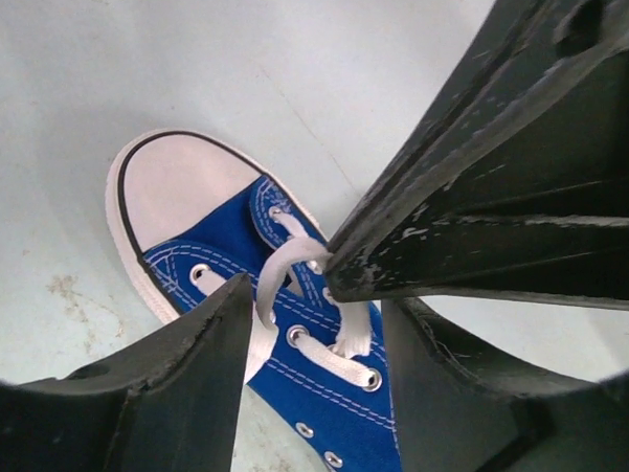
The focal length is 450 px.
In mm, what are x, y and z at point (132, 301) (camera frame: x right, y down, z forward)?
(-90, 33, 223)

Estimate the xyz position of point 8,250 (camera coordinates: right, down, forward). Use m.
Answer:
(-0.145, 0.007, 0.213)

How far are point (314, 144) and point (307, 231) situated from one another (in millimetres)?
87

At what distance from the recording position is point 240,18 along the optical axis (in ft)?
0.982

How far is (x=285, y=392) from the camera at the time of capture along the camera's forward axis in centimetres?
18.6

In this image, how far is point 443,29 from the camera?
361mm

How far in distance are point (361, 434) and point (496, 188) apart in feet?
0.423

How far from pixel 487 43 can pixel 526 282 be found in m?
0.055

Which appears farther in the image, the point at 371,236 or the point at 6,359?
the point at 6,359

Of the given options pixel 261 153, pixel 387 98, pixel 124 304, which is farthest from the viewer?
pixel 387 98

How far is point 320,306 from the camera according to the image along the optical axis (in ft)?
0.634

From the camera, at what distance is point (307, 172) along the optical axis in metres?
0.278

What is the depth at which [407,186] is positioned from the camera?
3.77 inches

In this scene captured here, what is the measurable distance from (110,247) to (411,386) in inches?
7.16

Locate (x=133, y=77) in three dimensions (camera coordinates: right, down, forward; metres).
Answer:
(-0.105, -0.092, 0.261)

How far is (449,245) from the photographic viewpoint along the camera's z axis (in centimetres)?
10.4

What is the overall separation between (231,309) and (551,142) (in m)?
0.084

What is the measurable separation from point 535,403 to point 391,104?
0.298 meters

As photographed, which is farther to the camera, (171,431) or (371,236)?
(371,236)

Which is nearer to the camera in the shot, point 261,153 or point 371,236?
point 371,236

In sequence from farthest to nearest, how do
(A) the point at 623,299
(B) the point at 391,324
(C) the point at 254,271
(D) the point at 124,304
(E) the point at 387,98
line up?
(E) the point at 387,98, (D) the point at 124,304, (C) the point at 254,271, (B) the point at 391,324, (A) the point at 623,299

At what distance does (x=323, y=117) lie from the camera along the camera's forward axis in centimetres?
29.5

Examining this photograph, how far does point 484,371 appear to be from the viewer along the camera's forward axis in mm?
75
